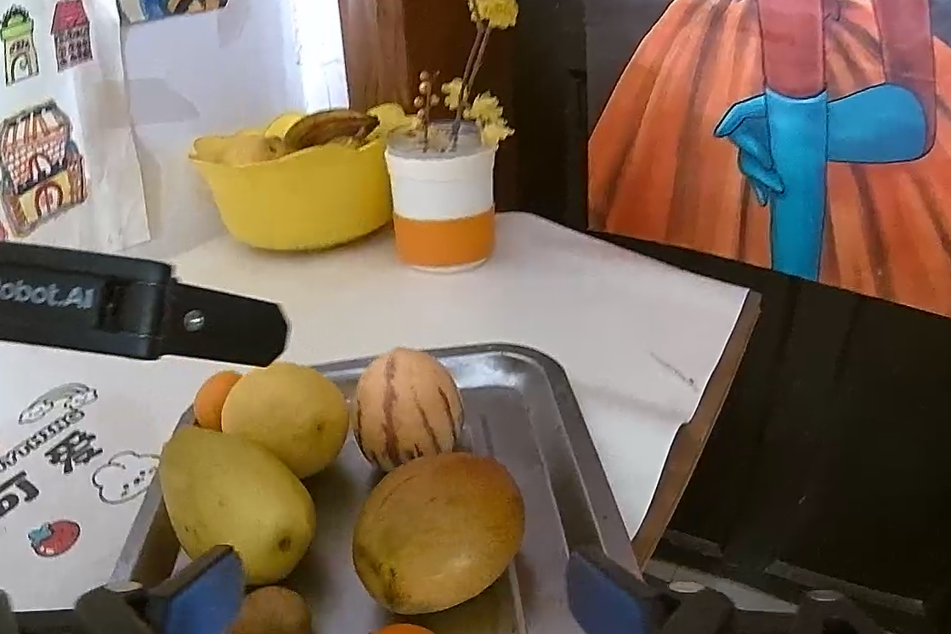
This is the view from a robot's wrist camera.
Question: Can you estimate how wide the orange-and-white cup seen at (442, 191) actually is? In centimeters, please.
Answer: around 7.6 centimetres

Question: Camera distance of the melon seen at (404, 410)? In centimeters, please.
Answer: around 25.4 centimetres

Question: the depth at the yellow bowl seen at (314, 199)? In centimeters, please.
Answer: around 48.5 centimetres

